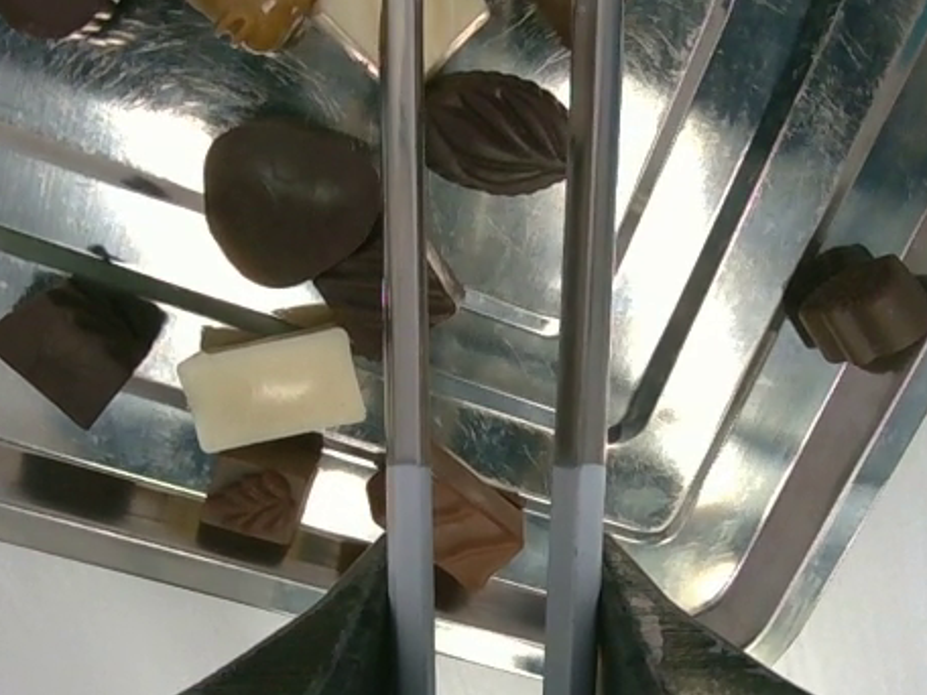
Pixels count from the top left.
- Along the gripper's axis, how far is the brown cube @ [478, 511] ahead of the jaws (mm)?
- 37 millimetres
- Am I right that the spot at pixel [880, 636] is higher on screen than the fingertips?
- no
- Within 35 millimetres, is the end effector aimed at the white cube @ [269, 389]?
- no
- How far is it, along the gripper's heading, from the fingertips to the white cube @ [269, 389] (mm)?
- 45 millimetres
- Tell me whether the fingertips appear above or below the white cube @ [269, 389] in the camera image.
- below
